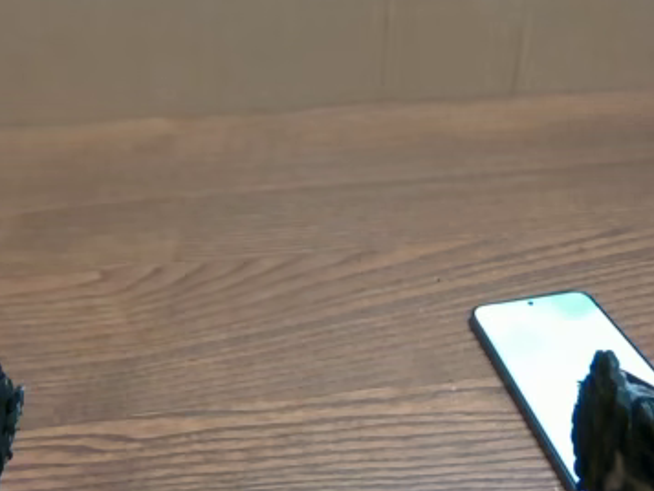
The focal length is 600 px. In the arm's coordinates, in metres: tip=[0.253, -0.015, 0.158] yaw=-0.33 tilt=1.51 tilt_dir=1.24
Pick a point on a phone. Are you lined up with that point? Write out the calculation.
Phone: pixel (545, 334)
Where the gripper would land if lowered straight down: below the image
Error right in the image ~ 0.133 m
Error up in the image ~ 0.177 m
Image right, in the arm's axes = (cos(yaw), sin(yaw)) = (cos(-0.33), sin(-0.33)) = (0.946, -0.324)
Image up, in the arm's axes = (-sin(yaw), cos(yaw)) = (0.324, 0.946)
Move = error right * image right + error up * image up = 0.133 * (0.946, -0.324) + 0.177 * (0.324, 0.946) = (0.183, 0.124) m
Goal = tip + move = (0.253, -0.015) + (0.183, 0.124) = (0.436, 0.109) m
Length of the move = sqrt(0.183**2 + 0.124**2) = 0.221 m
Lined up (within 0.02 m)? 0.221 >= 0.02, so no
